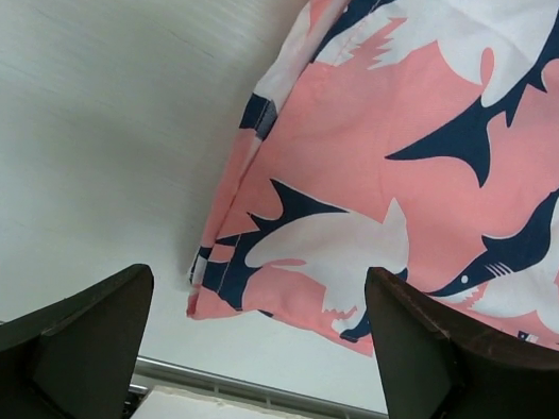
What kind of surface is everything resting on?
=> It is a smooth, plain, pale whitish surface.
Which is the closer of the two, the shorts at (365, 183) or pixel (175, 303)?
=> shorts at (365, 183)
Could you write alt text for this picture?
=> Two dark gripper fingers near a pink fabric item printed with navy and white sharks on a pale surface.
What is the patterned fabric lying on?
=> The pale flat surface
